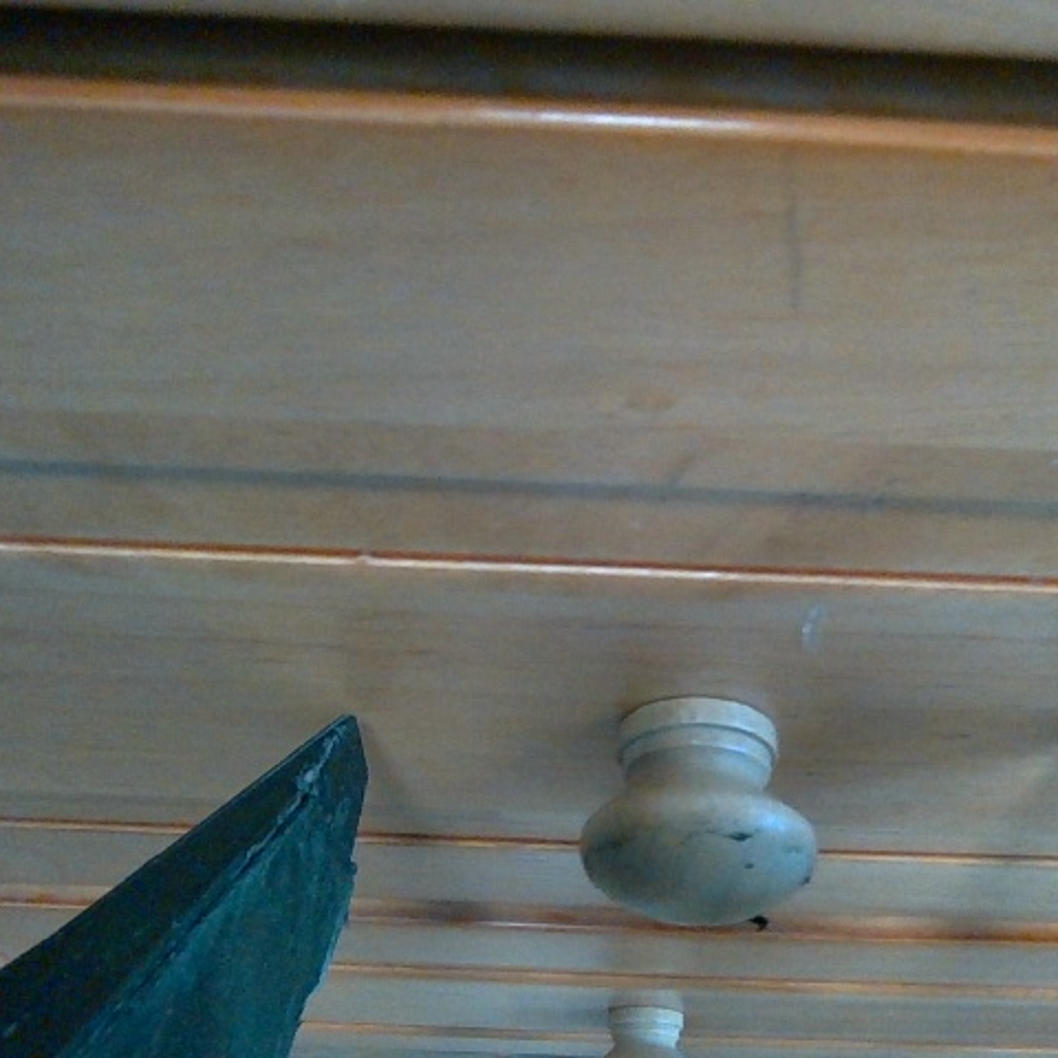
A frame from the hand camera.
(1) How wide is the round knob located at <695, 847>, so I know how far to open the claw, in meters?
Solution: 0.02 meters
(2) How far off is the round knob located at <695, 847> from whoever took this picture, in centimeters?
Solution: 8 centimeters
